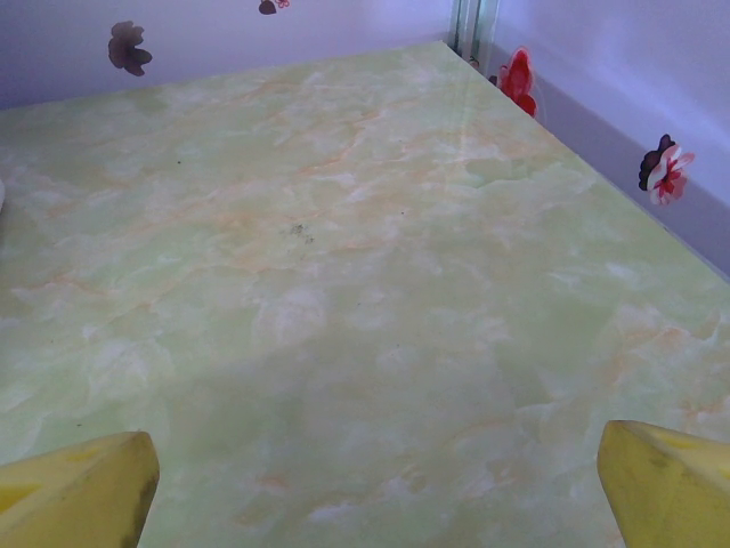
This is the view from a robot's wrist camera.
### From where this photo was taken, how far away is point <615, 476> in millimetres? Use a full sentence.
Judging by eye, point <615, 476> is 88 mm from the camera.

### From where this photo was taken, how far away is point <687, 262> in millimetres? Use a full sentence.
Judging by eye, point <687, 262> is 224 mm from the camera.

### From where this photo was taken, how far away is point <630, 499> in millimetres? Use a full sentence.
Judging by eye, point <630, 499> is 83 mm from the camera.

### From where this photo was taken, how far away is point <351, 485> in millimetres? Use a full sentence.
Judging by eye, point <351, 485> is 154 mm from the camera.

